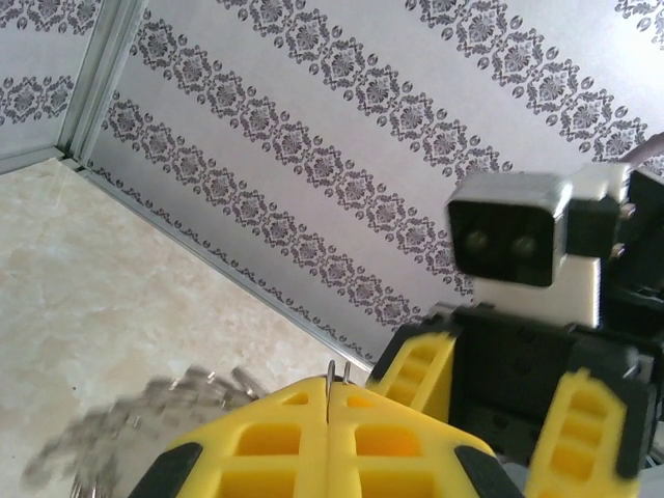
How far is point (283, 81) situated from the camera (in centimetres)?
58.1

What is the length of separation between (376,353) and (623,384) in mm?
635

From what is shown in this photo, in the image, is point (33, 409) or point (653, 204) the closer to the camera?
point (653, 204)

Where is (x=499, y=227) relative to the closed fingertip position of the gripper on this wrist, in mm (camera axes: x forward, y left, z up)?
(62, -66, 44)

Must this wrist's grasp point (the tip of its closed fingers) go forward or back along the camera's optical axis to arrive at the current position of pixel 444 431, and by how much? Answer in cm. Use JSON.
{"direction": "back", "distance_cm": 2.5}

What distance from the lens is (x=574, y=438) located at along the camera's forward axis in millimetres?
128

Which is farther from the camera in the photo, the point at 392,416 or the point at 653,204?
the point at 653,204

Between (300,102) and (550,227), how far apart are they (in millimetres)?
506

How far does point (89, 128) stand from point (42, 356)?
16.36 inches

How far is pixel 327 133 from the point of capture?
602 millimetres

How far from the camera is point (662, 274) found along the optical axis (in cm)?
19.9

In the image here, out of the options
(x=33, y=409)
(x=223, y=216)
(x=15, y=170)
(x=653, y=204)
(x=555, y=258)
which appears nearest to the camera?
(x=555, y=258)

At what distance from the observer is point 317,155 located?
2.027 feet

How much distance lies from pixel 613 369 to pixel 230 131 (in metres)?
0.591

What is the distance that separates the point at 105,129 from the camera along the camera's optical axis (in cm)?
66.4

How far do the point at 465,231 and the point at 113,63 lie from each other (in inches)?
25.07

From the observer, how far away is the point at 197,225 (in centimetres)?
71.0

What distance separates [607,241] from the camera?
143mm

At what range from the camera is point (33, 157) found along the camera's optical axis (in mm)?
585

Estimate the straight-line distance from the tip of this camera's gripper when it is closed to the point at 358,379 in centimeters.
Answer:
58.2

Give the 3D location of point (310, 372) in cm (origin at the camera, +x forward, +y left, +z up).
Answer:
(58.6, 2.1, -17.3)

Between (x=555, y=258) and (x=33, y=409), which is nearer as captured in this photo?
(x=555, y=258)

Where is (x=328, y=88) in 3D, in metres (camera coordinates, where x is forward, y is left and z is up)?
(0.574, -0.005, 0.231)

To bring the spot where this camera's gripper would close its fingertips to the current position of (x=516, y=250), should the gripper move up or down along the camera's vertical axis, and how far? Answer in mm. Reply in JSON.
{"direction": "up", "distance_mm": 35}

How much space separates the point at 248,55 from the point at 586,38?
0.436 metres

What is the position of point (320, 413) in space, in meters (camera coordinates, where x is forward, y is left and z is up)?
(0.075, 0.001, -0.029)

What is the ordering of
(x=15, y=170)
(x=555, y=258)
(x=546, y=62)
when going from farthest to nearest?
(x=15, y=170)
(x=546, y=62)
(x=555, y=258)
